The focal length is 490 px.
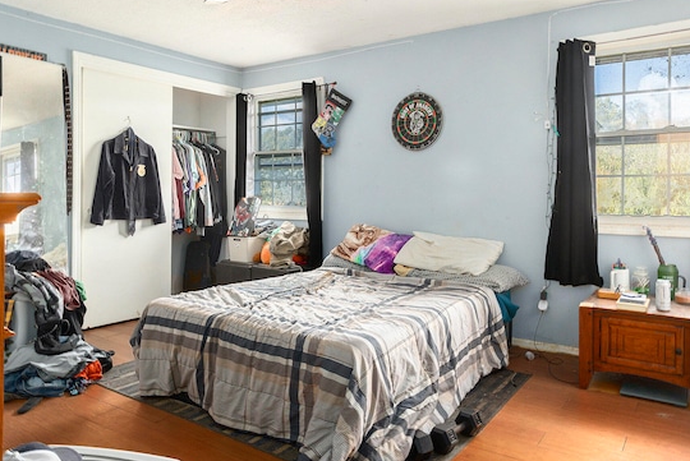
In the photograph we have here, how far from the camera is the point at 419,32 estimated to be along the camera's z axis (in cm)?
416

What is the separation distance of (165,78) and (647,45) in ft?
13.8

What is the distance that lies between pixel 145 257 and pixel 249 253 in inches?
39.9

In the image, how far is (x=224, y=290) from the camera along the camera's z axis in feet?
10.6

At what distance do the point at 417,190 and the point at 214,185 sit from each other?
8.10ft

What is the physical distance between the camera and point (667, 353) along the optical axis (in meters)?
2.78

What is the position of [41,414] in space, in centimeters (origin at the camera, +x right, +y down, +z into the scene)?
(-167, 101, 279)

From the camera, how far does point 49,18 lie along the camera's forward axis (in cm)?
402

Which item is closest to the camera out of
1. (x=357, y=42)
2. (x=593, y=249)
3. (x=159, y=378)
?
(x=159, y=378)

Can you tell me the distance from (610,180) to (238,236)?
340 cm

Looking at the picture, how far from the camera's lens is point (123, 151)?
450cm

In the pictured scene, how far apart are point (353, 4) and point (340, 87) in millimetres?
1199

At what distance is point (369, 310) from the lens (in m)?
2.80

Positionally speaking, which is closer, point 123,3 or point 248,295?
point 248,295

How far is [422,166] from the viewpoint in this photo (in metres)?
4.26

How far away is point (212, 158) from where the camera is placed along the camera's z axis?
5570 millimetres

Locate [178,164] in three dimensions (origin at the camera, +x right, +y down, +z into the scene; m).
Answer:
(-1.73, -0.69, 5.11)

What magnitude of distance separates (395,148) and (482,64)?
1.04 meters

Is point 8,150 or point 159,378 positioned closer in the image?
point 159,378

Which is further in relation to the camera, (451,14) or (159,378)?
(451,14)

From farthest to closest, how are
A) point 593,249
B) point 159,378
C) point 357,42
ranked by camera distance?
point 357,42 → point 593,249 → point 159,378

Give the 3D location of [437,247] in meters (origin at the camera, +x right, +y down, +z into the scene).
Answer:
(0.74, 0.13, 3.88)

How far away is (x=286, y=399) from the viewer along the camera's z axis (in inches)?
92.6
